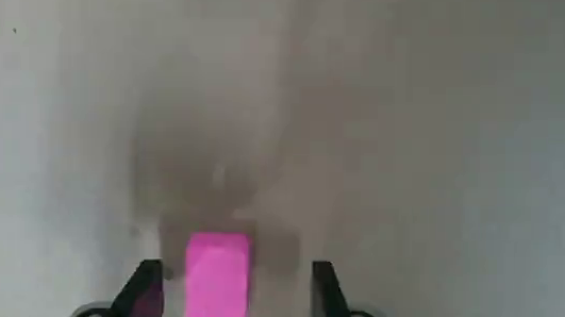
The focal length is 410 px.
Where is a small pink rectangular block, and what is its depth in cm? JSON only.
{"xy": [217, 255], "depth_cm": 15.0}
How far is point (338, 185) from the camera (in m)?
0.155
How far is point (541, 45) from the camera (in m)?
0.140
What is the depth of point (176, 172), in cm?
15.6
